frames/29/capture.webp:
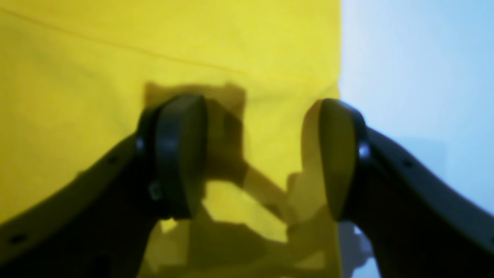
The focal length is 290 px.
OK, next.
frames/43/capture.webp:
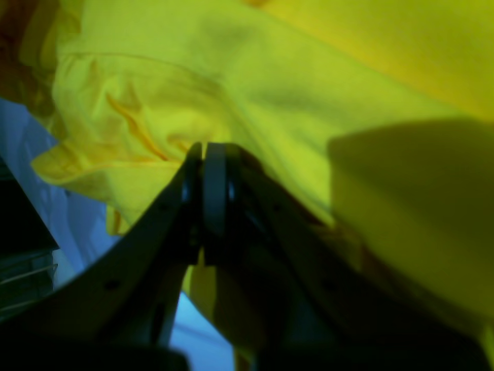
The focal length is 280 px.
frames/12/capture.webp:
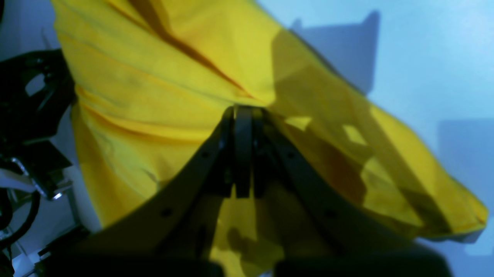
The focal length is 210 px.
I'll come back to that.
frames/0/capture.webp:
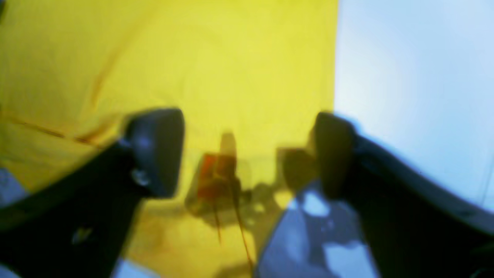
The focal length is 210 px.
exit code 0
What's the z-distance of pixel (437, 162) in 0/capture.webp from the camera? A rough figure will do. Approx. 16 cm
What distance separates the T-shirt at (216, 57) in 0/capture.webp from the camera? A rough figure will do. Approx. 22 cm
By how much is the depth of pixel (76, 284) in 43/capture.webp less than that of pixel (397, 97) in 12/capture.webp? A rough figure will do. 3 cm
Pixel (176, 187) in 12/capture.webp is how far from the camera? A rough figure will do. Approx. 7 cm
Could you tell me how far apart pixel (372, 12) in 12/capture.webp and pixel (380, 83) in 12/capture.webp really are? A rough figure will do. Approx. 3 cm
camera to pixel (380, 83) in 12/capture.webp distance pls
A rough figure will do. Approx. 9 cm
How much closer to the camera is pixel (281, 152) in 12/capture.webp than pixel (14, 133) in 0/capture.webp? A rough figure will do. 25 cm
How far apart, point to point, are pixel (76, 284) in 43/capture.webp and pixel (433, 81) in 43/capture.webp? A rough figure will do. Approx. 10 cm
